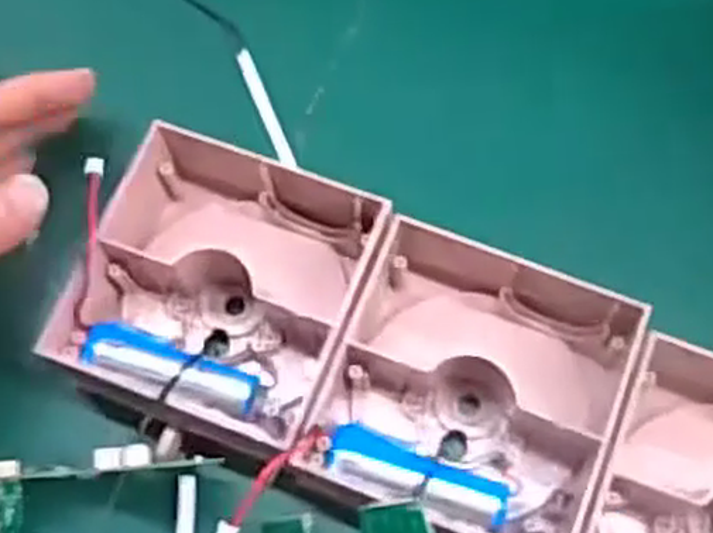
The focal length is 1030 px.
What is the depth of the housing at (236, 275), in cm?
40.4
